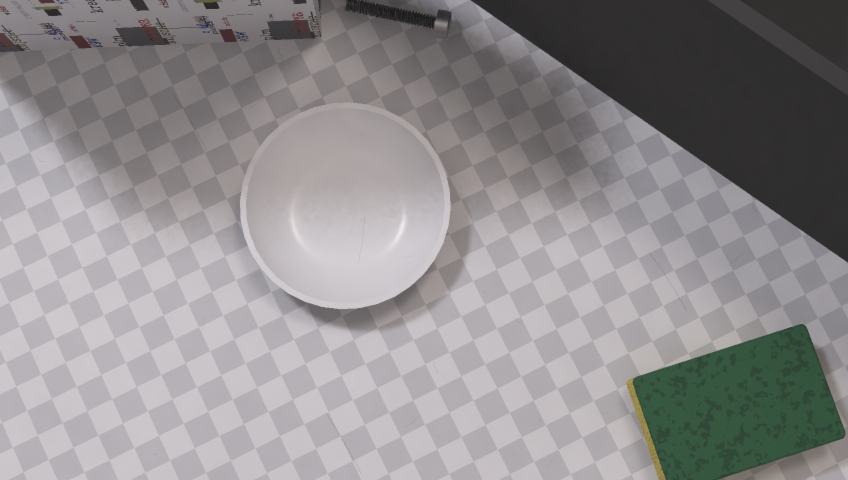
Query: Distance, the bowl at (345, 205) to the bolt at (404, 16)? (in inches) Number only.
Result: 4.1
Query: Please give distance of the sponge at (736, 407) from point (753, 186). (in inches) Number only.
Result: 4.5
Query: The bowl at (345, 205) — depth? (in inches) Number only.
Result: 25.5
Query: Is it more than 13 inches from the camera to the sponge at (736, 407)?
Result: Yes.
Query: What's the range from the camera to the bolt at (404, 16)? (in inches) Number only.
Result: 25.9
